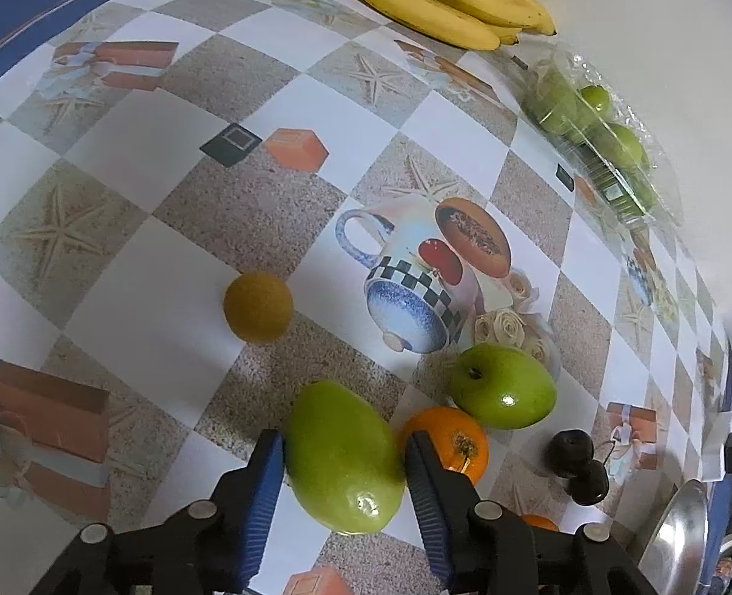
**Question:** What's the camera's distance to the spot at (316,61)?
1: 6.7 centimeters
2: 11.5 centimeters
3: 33.8 centimeters
4: 19.7 centimeters
**Answer:** 4

**Question:** Is the spot at (65,429) more distant from the camera than 18 centimeters?
1: No
2: Yes
**Answer:** 1

**Question:** Tell me the distance between the spot at (589,111) and the spot at (283,453).
1: 31.1 centimeters
2: 15.0 centimeters
**Answer:** 1

**Question:** Which is nearer in depth, the spot at (470,329) or the spot at (283,453)?
1: the spot at (283,453)
2: the spot at (470,329)
**Answer:** 1

